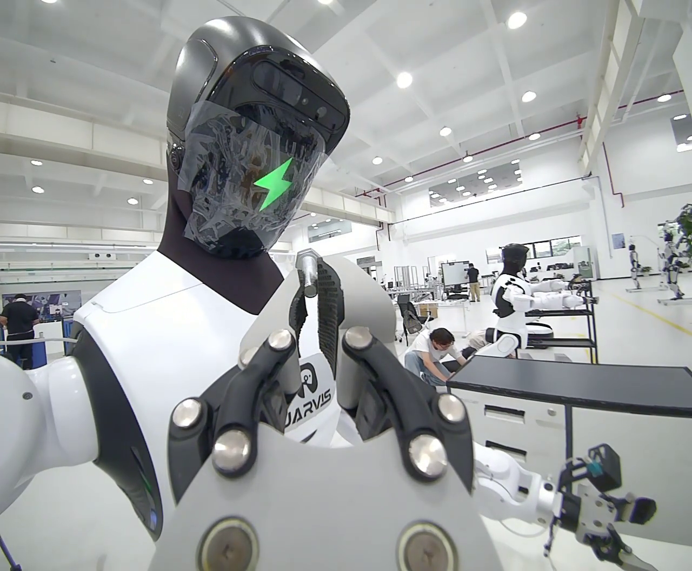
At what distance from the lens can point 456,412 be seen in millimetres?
68

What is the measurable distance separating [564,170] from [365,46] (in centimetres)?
505.8

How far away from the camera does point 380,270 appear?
7140mm

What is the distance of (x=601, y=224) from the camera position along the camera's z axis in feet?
15.183

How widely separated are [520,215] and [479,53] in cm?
385.0

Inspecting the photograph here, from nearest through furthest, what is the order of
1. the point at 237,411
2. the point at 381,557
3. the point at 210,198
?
the point at 381,557 → the point at 237,411 → the point at 210,198

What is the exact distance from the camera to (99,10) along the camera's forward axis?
2205 mm

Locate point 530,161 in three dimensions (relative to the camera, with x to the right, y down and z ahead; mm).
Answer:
(4438, -2583, 5656)

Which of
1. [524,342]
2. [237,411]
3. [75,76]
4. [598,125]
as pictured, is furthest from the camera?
[598,125]

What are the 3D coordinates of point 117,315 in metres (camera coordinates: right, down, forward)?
(-0.193, 0.036, 0.224)

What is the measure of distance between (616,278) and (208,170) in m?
6.667

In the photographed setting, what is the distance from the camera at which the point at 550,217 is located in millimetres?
5415

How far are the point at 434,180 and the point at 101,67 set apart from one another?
6563 mm

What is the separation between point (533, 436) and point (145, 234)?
6589 millimetres

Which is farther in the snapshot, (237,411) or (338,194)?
(338,194)

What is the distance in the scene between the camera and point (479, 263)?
20.395 feet

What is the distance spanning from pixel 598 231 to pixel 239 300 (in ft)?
22.747

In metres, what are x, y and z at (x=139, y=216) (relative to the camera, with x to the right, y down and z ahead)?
(-4.086, -1.226, 5.303)

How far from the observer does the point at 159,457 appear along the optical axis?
189mm

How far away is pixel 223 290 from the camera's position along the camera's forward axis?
0.275 meters

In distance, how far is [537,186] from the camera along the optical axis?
5.568m

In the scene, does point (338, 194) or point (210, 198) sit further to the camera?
point (338, 194)

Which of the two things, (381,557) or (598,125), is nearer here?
(381,557)
